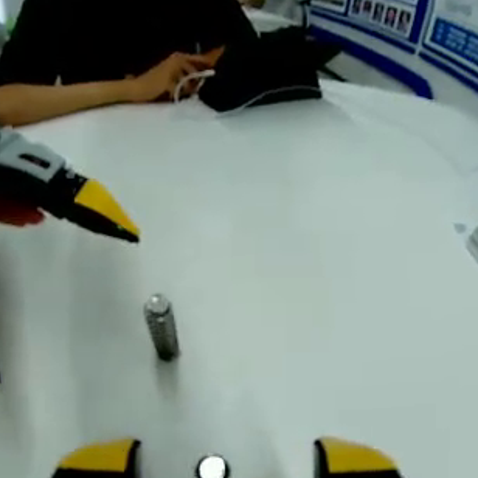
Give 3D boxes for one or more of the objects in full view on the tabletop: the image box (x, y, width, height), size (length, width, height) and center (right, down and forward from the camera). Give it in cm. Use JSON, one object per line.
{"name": "silver metal cylinder", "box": [144, 293, 36, 69], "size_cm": [1.3, 1.3, 5.6], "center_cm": [-4.2, 5.4, 17.7]}

